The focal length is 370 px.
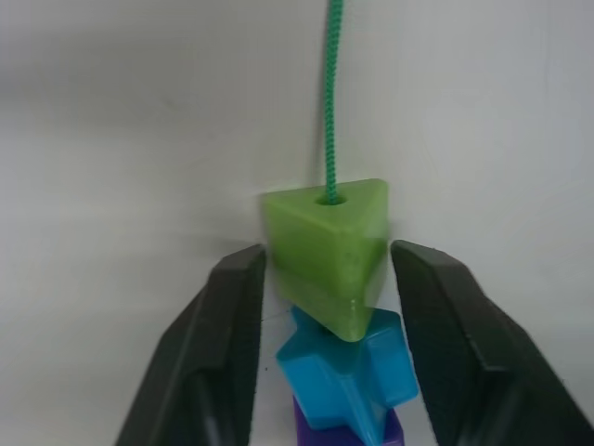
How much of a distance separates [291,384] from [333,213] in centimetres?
4.9

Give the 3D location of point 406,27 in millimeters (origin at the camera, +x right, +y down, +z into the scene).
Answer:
(25, -45, 83)

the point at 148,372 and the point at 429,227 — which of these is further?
the point at 429,227

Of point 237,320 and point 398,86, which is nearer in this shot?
point 237,320

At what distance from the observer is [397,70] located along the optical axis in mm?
87

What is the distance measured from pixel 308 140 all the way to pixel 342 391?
6.5 centimetres

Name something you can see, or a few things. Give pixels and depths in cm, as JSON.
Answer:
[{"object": "green triangular block", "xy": [326, 251], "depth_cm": 8.3}, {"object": "blue star", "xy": [348, 372], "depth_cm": 9.0}]

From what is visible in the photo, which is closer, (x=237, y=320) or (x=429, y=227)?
(x=237, y=320)

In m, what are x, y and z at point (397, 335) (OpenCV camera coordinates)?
(0.028, 0.031, 0.100)

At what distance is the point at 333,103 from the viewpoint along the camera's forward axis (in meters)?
0.091

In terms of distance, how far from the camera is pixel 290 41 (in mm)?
84

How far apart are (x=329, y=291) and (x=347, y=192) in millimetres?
25

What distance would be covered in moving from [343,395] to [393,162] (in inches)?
2.45

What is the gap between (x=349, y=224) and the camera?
8.0 centimetres

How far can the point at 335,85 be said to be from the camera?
8.9 cm

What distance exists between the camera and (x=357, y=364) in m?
0.092

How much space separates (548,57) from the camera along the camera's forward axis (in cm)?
9.1

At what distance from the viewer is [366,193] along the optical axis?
9.2cm
